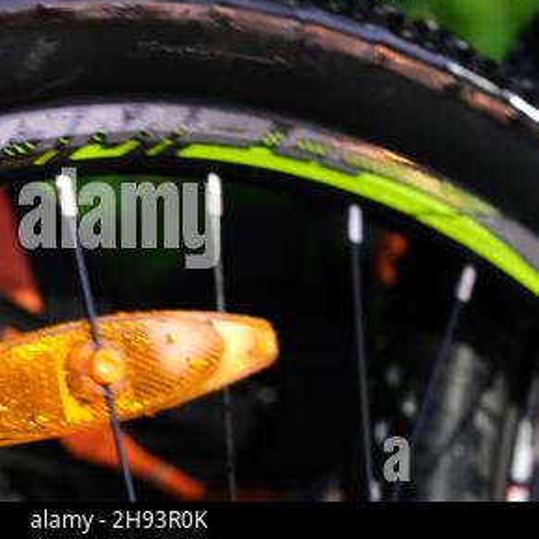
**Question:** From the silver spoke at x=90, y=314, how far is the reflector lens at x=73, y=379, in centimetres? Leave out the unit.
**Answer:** 1.7

